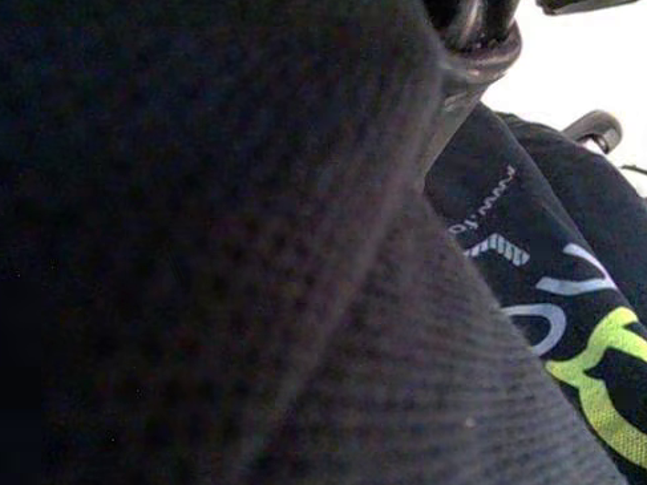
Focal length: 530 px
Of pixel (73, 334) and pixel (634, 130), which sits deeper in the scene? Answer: pixel (634, 130)
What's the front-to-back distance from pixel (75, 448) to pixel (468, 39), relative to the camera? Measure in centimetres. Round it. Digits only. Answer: 3
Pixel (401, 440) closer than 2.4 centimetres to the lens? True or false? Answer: false
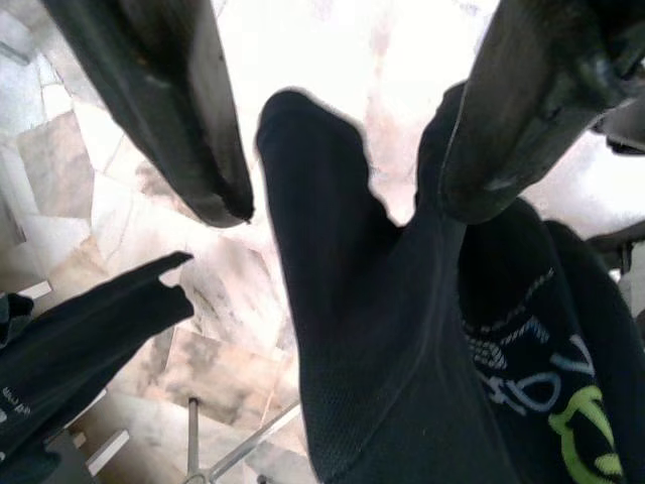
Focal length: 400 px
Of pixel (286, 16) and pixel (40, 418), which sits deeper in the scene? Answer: pixel (286, 16)
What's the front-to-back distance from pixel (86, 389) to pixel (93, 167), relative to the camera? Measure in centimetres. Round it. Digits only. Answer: 34
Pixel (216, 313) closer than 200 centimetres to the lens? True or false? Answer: true
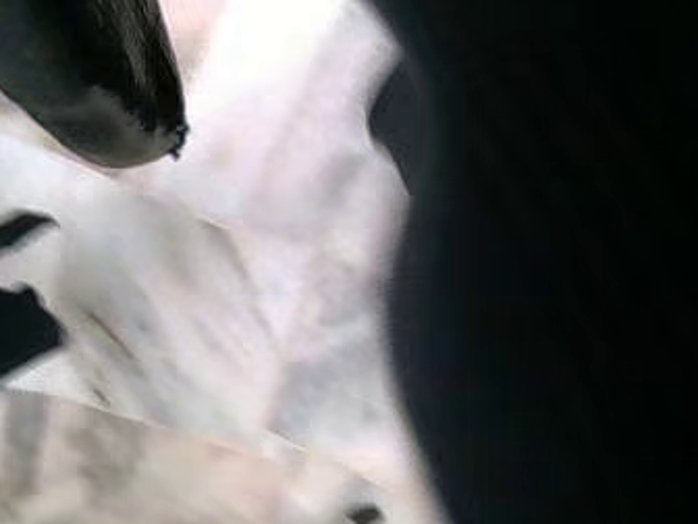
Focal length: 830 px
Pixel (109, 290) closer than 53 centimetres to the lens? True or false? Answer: false
